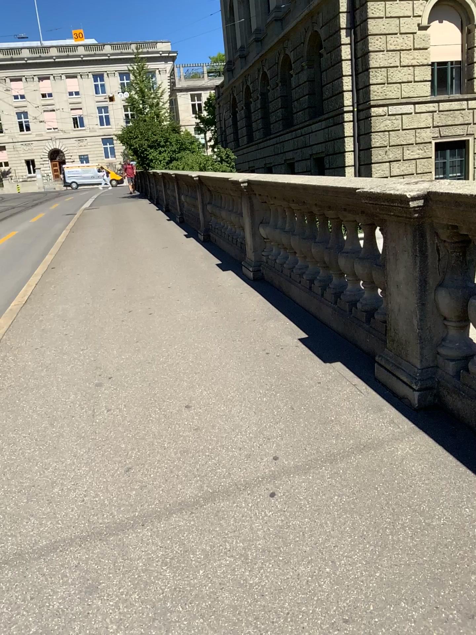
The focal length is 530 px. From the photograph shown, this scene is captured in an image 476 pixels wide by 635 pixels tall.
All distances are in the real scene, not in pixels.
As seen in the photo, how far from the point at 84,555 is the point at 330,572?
88cm

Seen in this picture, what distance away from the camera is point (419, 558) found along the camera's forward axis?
172cm

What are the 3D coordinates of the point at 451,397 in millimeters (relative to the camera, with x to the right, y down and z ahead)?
(988, 378, 2461)

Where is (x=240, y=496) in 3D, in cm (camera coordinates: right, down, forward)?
(1, 73, 213)

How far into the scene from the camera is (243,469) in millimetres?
2314

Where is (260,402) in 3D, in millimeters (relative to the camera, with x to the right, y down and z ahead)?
(118, 475, 2916)

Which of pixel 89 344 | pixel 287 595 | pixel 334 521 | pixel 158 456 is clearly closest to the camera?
pixel 287 595

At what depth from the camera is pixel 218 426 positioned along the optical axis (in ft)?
8.85

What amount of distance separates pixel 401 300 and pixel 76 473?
180 cm

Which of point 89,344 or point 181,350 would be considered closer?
point 181,350

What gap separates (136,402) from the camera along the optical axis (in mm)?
3096

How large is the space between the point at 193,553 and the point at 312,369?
161cm

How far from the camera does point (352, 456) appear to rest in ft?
7.55

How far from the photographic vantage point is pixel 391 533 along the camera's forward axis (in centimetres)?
184

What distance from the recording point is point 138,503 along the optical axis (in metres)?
2.17

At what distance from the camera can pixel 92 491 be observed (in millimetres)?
2297

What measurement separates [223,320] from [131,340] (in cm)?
77

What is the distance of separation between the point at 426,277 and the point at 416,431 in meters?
0.73

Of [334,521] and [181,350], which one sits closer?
[334,521]

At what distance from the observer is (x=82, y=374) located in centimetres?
362

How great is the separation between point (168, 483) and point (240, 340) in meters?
1.76

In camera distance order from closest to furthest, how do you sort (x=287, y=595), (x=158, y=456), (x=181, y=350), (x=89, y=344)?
1. (x=287, y=595)
2. (x=158, y=456)
3. (x=181, y=350)
4. (x=89, y=344)
